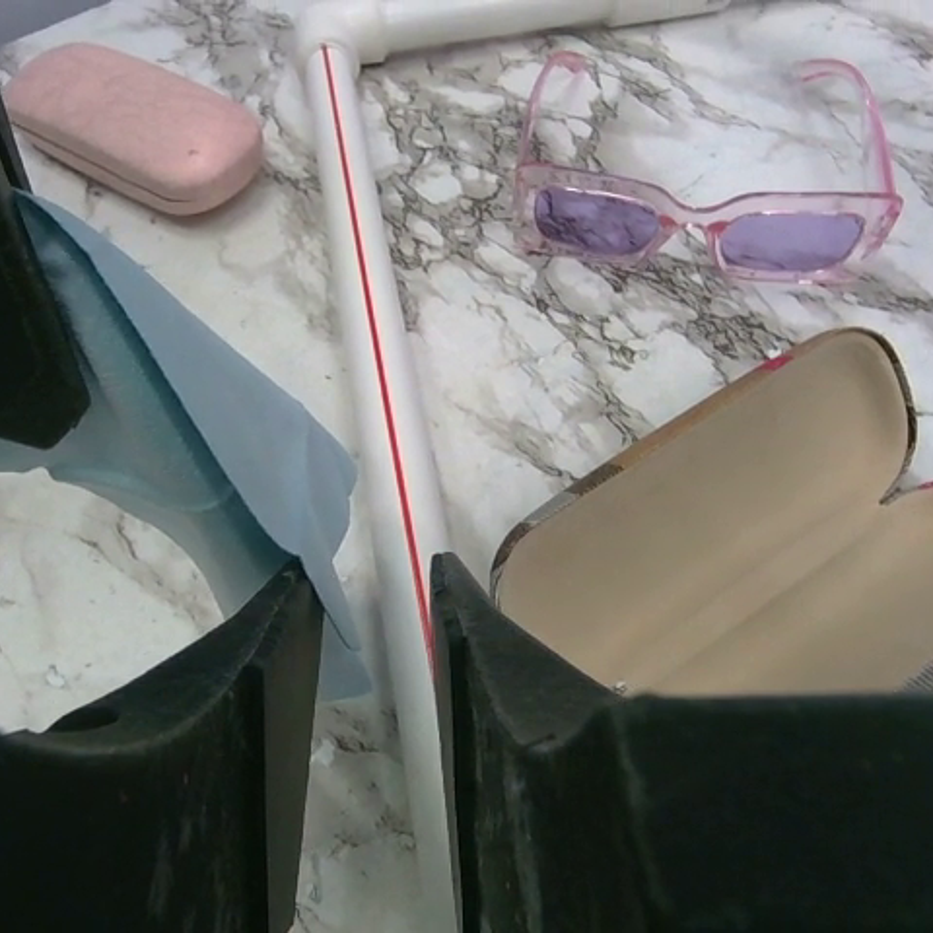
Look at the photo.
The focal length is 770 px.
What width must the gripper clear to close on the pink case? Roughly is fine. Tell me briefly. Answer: The pink case is approximately 6cm in width.
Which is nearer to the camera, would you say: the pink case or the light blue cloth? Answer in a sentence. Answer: Weighing the pink case against the light blue cloth for camera distance, the nearer is the light blue cloth.
